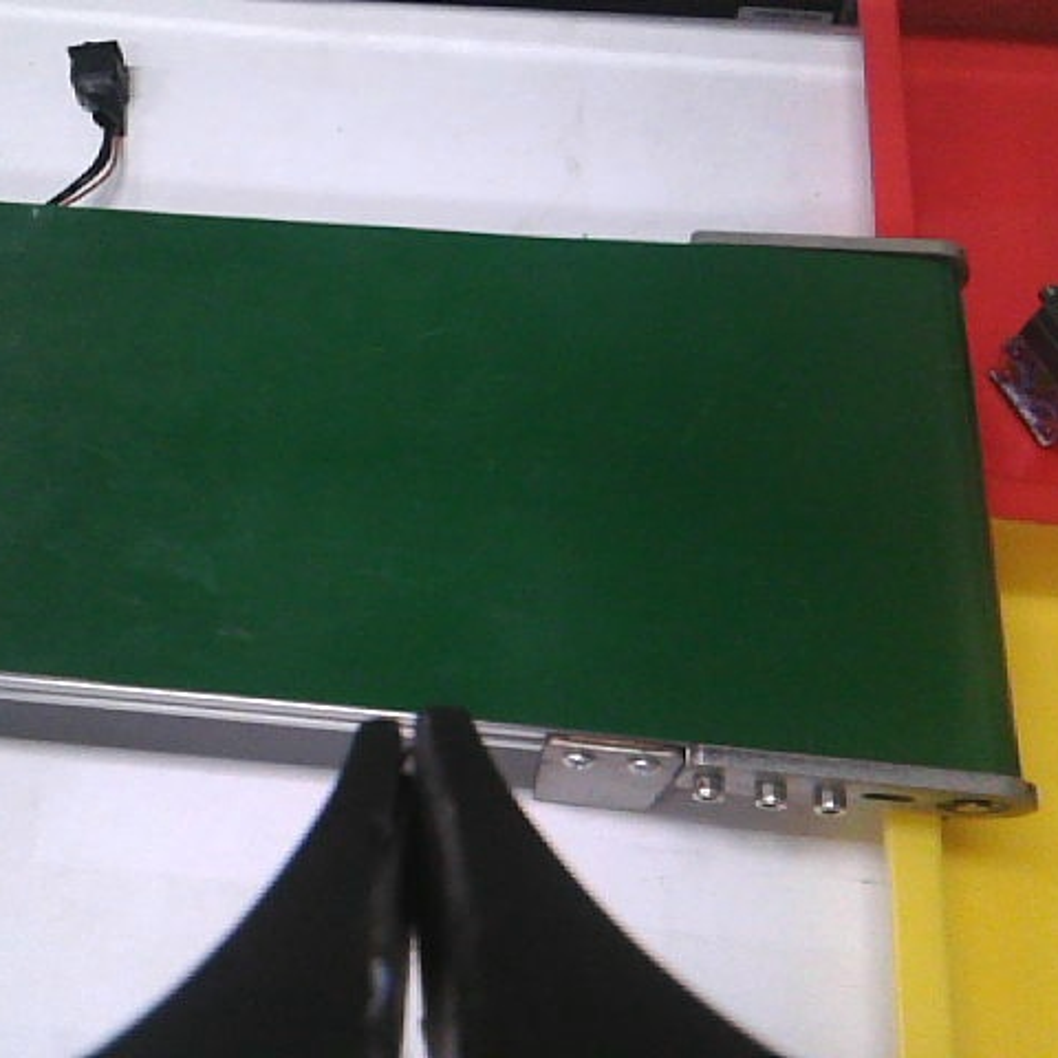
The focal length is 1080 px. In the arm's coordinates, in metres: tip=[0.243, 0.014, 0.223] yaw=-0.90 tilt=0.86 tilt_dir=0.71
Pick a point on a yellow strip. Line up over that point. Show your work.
Yellow strip: pixel (913, 832)
Going straight down, the gripper lands at: (475, 954)
Gap right in the image ≈ 0.115 m
Gap up in the image ≈ 0.032 m
Image right, in the arm's axes = (cos(yaw), sin(yaw)) = (cos(-0.90), sin(-0.90)) = (0.622, -0.783)
Image up, in the arm's axes = (-sin(yaw), cos(yaw)) = (0.783, 0.622)
Move = gap right * image right + gap up * image up = 0.115 * (0.622, -0.783) + 0.032 * (0.783, 0.622) = (0.097, -0.070) m
Goal = tip + move = (0.243, 0.014) + (0.097, -0.070) = (0.340, -0.056) m
Length of the move = sqrt(0.097^2 + (-0.070)^2) = 0.120 m
Lined up already (within 0.02 m)? 0.120 >= 0.02, so no
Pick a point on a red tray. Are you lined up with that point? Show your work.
Red tray: pixel (992, 93)
Going straight down, the gripper lands at: (475, 954)
Gap right in the image ≈ 0.215 m
Gap up in the image ≈ 0.314 m
Image right, in the arm's axes = (cos(yaw), sin(yaw)) = (cos(-0.90), sin(-0.90)) = (0.622, -0.783)
Image up, in the arm's axes = (-sin(yaw), cos(yaw)) = (0.783, 0.622)
Move = gap right * image right + gap up * image up = 0.215 * (0.622, -0.783) + 0.314 * (0.783, 0.622) = (0.380, 0.027) m
Goal = tip + move = (0.243, 0.014) + (0.380, 0.027) = (0.623, 0.041) m
Length of the move = sqrt(0.380^2 + 0.027^2) = 0.381 m
Lined up (within 0.02 m)? 0.381 >= 0.02, so no
